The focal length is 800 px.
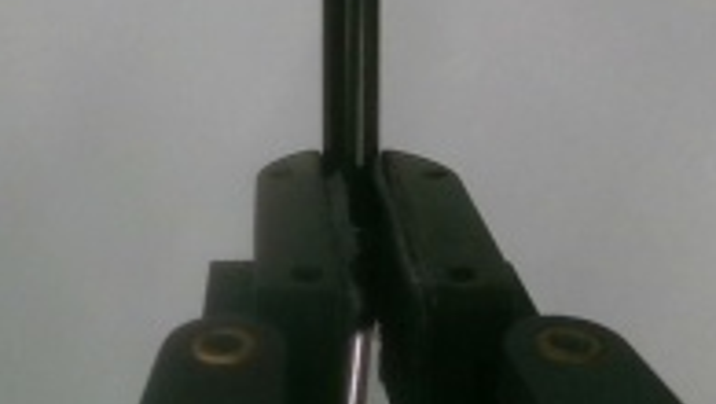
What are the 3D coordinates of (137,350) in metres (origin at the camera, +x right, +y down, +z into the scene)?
(-0.044, 0.030, 0.157)

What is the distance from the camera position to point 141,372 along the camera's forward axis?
0.511 ft

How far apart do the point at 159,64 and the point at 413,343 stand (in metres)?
0.122

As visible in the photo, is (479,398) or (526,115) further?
(526,115)

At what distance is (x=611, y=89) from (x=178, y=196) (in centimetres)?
11.0

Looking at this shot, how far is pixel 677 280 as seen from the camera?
7.47 inches

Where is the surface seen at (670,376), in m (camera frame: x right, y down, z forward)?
(0.067, 0.038, 0.181)

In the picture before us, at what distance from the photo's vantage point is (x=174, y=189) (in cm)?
17.0

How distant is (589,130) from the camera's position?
19.9 cm

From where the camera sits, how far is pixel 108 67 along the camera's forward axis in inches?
6.95

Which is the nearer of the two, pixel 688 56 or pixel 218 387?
pixel 218 387

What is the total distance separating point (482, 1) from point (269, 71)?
60 mm

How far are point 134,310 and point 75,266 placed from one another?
0.015 meters

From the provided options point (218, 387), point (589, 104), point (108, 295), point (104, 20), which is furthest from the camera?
point (589, 104)

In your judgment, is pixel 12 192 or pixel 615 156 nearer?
pixel 12 192

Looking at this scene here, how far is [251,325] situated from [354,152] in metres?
0.029

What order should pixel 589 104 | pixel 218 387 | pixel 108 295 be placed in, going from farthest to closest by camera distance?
pixel 589 104, pixel 108 295, pixel 218 387

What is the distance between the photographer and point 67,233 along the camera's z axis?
0.531ft

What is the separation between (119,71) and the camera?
177 millimetres

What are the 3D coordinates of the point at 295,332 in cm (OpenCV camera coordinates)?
(-0.6, 1.2, 7.5)

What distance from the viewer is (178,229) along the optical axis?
16.7 cm

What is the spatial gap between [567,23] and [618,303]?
7.2 cm

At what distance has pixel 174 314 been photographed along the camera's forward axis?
0.529 ft
